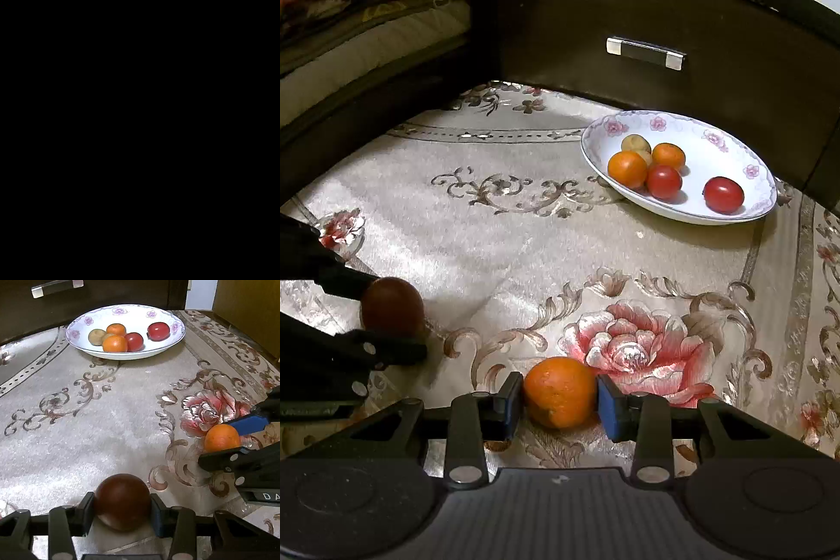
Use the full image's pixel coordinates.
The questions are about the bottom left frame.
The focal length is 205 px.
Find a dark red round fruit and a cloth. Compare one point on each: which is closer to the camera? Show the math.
Dark red round fruit: pixel (122, 501), depth ~ 12.3 cm
Cloth: pixel (65, 430), depth ~ 20.7 cm
Compare the depths: 12.3 < 20.7
Closer to the camera: dark red round fruit
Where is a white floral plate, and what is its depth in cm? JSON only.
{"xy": [92, 351], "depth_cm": 22.7}
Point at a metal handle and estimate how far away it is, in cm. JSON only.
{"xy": [57, 286], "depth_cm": 24.5}
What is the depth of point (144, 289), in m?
0.31
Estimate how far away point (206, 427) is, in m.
0.20
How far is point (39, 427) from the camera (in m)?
0.21
